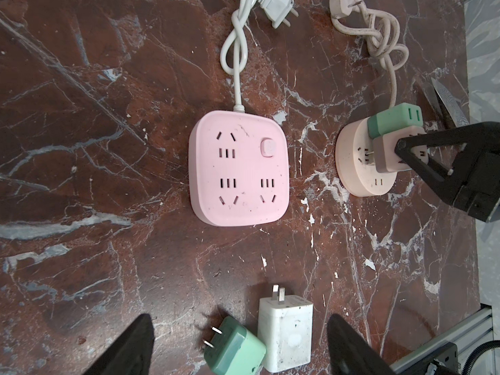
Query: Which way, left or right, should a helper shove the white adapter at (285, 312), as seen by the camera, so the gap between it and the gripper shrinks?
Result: left
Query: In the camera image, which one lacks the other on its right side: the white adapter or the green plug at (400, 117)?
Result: the green plug
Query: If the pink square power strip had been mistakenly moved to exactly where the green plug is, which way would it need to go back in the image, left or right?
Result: left
